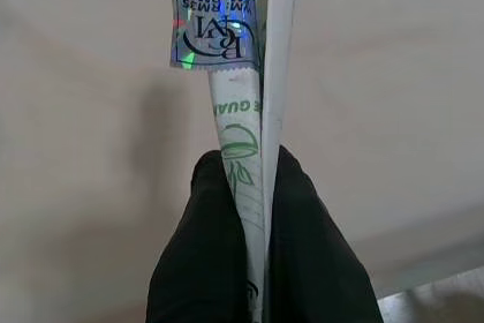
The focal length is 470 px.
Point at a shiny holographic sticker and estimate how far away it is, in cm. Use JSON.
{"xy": [214, 15], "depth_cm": 8.0}
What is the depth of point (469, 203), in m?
0.234
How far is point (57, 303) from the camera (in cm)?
24.2
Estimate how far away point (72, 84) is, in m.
0.282
